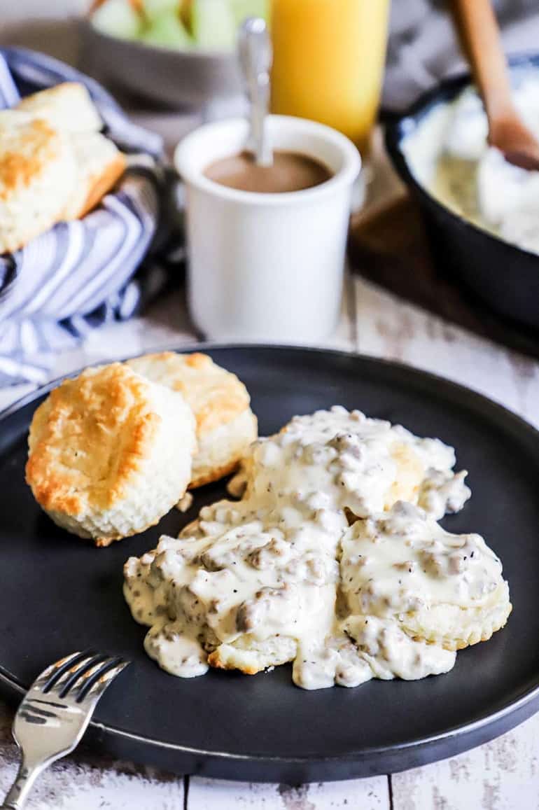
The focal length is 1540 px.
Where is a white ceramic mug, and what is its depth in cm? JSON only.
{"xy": [267, 237], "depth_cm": 69.8}
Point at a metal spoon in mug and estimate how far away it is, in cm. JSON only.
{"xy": [257, 83], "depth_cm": 71.7}
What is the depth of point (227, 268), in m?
0.712
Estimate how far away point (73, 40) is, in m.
0.909
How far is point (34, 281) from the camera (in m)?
0.684
